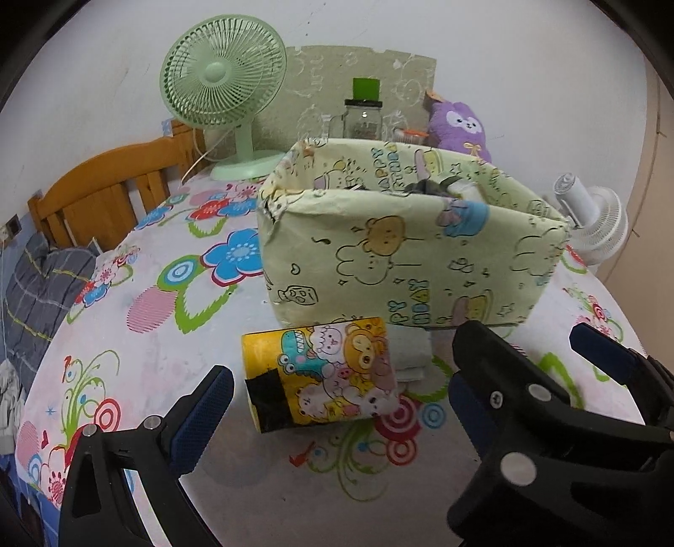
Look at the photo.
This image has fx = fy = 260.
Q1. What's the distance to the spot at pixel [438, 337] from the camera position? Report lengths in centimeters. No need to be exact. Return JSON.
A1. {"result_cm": 18}

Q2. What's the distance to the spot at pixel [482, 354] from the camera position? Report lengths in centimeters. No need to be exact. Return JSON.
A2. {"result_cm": 8}

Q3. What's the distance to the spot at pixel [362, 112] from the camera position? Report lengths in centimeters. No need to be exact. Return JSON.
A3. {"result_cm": 39}

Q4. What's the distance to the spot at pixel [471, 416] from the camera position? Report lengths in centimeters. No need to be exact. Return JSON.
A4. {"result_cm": 7}

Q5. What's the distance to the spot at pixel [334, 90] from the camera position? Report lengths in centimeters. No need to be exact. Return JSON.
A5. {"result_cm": 46}

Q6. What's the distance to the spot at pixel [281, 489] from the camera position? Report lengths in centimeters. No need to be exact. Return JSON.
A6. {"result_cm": 10}

